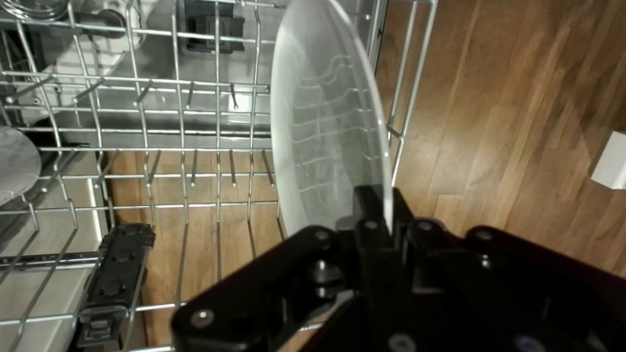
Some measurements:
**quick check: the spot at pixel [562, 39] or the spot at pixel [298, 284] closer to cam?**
spot at pixel [298, 284]

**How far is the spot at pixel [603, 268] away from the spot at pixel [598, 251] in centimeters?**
13.2

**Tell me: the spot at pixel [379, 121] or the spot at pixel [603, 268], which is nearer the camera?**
spot at pixel [379, 121]

